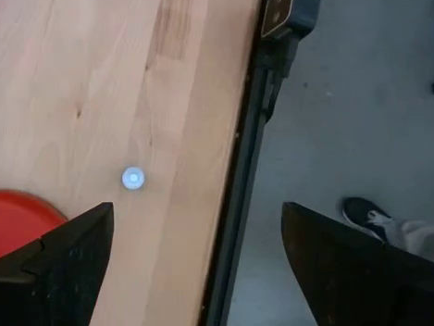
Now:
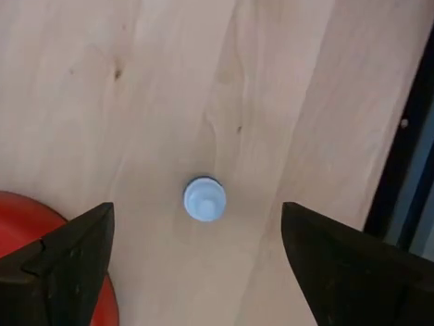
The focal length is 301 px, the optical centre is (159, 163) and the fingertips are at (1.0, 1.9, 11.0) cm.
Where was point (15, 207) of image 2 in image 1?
[15, 198]
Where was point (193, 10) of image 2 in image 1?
[121, 78]
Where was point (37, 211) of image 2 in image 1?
[31, 200]
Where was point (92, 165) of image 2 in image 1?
[64, 168]
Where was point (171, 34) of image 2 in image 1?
[109, 91]
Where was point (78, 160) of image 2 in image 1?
[55, 166]
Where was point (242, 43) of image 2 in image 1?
[149, 97]
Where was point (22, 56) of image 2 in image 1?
[16, 105]
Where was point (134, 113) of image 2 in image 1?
[89, 136]
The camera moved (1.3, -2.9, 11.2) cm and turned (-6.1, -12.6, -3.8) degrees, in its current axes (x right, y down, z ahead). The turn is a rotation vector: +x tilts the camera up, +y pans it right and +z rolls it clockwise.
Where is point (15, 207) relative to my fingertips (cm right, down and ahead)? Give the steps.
Match in image 1: (15, 198)
Lens distortion: small
Corrected for the turn = (15, 198) rotated by (6.1, 12.6, 3.8) degrees = (89, 158)
Shift in x = 89 − 15 = 74 px
Pixels from centre = 89 − 159 = -70 px
Depth = (focal length × move right − pixels from centre × move ahead) / shift = (301 × 1.3 − (-70) × 11.2) / 74 = (391.3 − (-784)) / 74 = 1175.3 / 74 = 15.9 cm
Right of the camera = (x − centre x) × depth / focal length = (15 − 159) × 15.9 / 301 = -7.6 cm
Down from the camera = (y − centre y) × depth / focal length = (207 − 163) × 15.9 / 301 = 2.3 cm
From the fingertips = (right, down, depth) − fingertips = (-7.6, 2.3, 15.9) − (1.0, 1.9, 11.0) = (-8.6, 0.4, 4.9) cm
Between the fingers? no
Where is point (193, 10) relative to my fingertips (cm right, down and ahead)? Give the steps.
Match in image 1: (121, 78)
Lens distortion: small
Corrected for the turn = (121, 78) rotated by (6.1, 12.6, 3.8) degrees = (194, 42)
Shift in y = 42 − 10 = 32 px
Pixels from centre = 42 − 163 = -121 px
Depth = (focal length × move down − pixels from centre × move ahead) / shift = (301 × (-2.9) − (-121) × 11.2) / 32 = (-872.9 − (-1355.2)) / 32 = 482.3 / 32 = 15.1 cm
Right of the camera = (x − centre x) × depth / focal length = (193 − 159) × 15.1 / 301 = 1.7 cm
Down from the camera = (y − centre y) × depth / focal length = (10 − 163) × 15.1 / 301 = -7.7 cm
From the fingertips = (right, down, depth) − fingertips = (1.7, -7.7, 15.1) − (1.0, 1.9, 11.0) = (0.7, -9.6, 4.1) cm
Between the fingers? no
